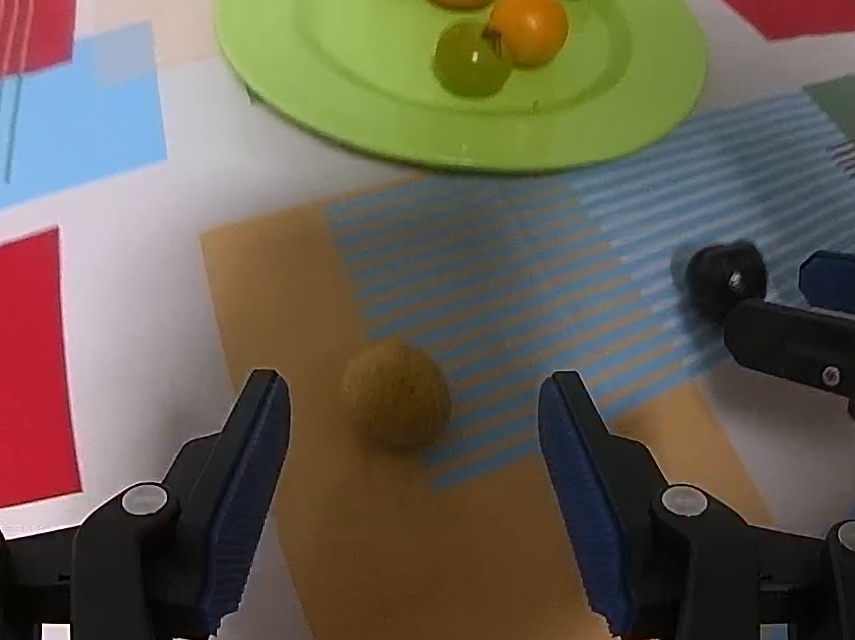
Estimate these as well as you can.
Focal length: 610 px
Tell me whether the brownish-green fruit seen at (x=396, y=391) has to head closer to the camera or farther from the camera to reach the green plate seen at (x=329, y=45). Farther
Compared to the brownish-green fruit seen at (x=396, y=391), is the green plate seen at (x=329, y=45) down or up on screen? Up
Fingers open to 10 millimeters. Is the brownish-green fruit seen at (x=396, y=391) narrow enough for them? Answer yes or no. No
